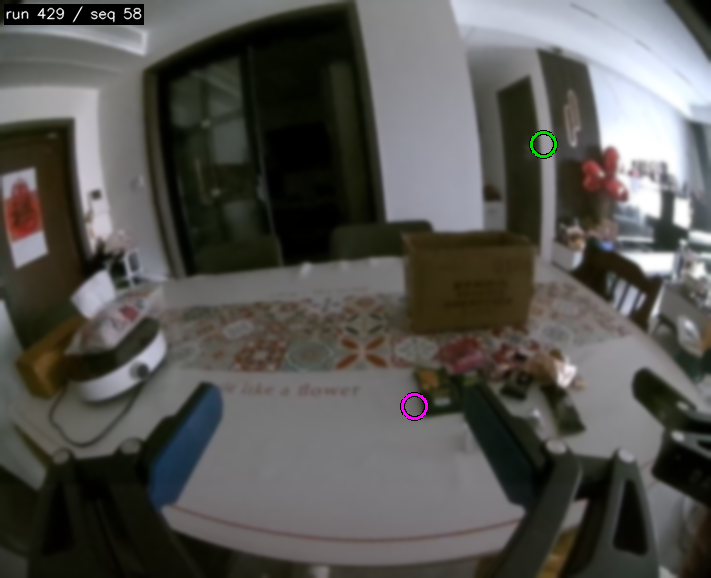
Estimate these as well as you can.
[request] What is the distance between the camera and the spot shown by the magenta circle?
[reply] 35.1 centimetres
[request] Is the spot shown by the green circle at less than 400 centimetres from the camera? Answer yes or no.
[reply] yes
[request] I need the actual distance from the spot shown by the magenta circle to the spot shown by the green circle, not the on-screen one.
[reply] 302.2 centimetres
